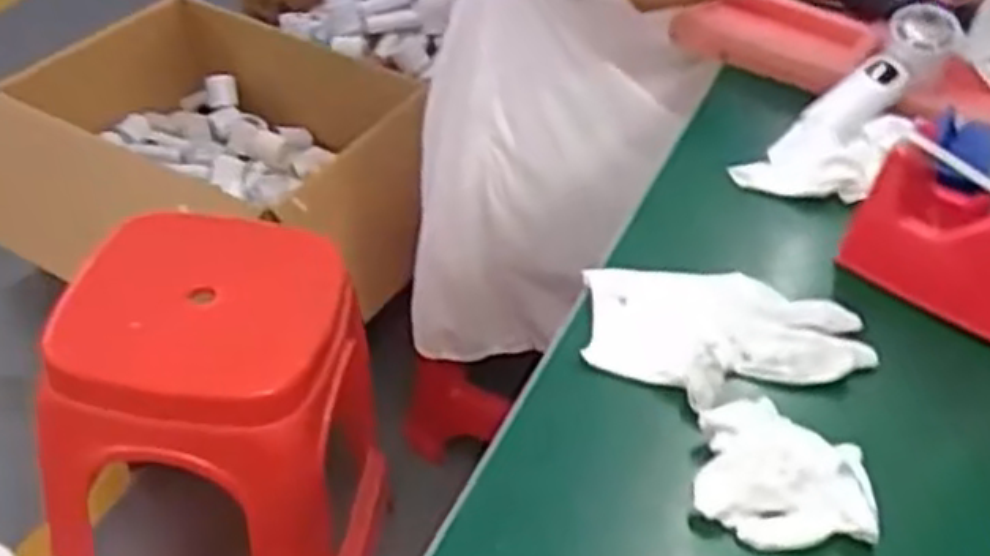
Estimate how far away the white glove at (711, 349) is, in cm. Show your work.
Edge pixels: (582, 349), (877, 362)
Actual size ≈ 18.8 cm
Apparent size = √((877 - 582)² + (362 - 349)²) = 295 px
Focal length ≈ 1050 px
Distance from the camera = focal length × actual size / apparent size = 1050 × 18.8 / 295 = 66.9 cm
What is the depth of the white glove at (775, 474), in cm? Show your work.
Edge pixels: (692, 491), (874, 491)
Actual size ≈ 9.9 cm
Apparent size = 874 - 692 = 182 px
Distance from the camera = focal length × actual size / apparent size = 1050 × 9.9 / 182 = 57.1 cm
